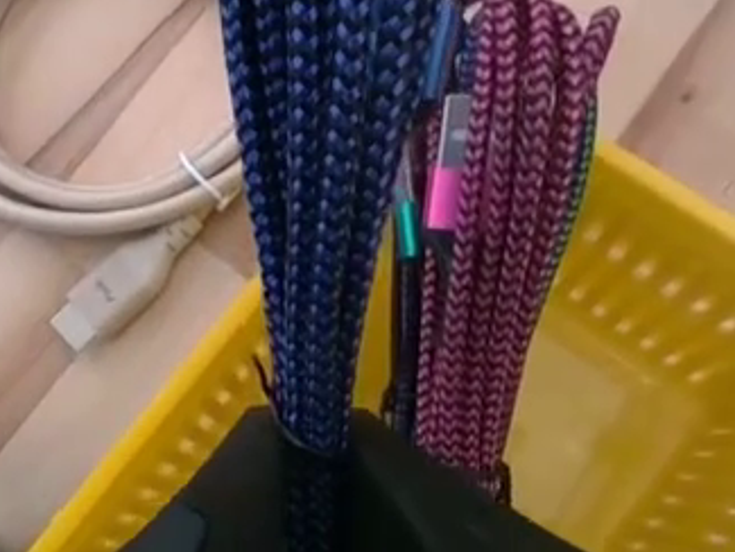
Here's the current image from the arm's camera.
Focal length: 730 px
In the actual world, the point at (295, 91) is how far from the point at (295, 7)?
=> Roughly 0.9 centimetres
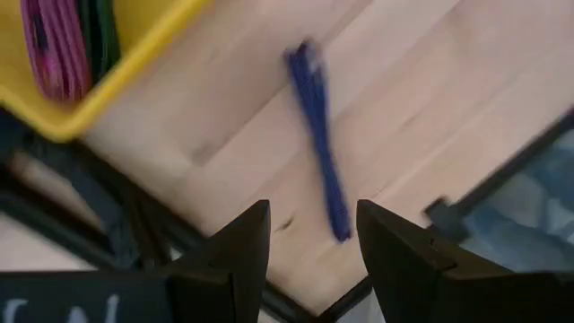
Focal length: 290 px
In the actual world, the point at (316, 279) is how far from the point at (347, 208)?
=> Roughly 8.7 centimetres
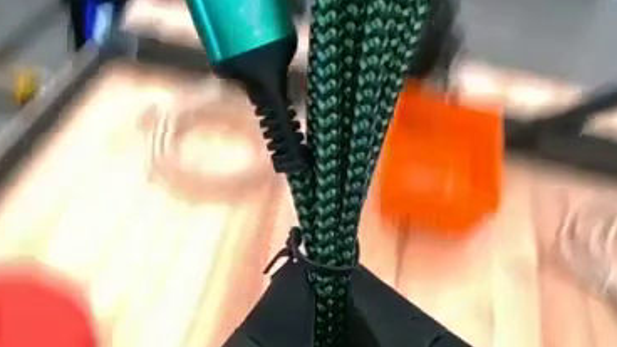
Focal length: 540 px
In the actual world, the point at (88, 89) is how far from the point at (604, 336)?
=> Roughly 60.5 centimetres
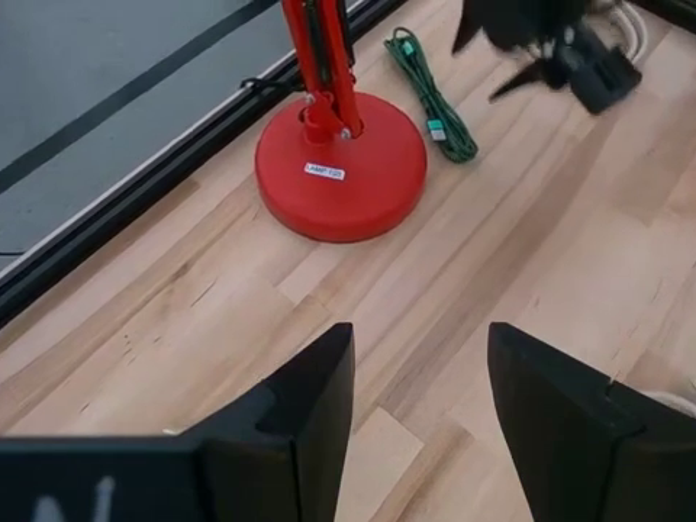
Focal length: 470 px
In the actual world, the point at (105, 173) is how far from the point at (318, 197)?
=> Roughly 134.5 centimetres
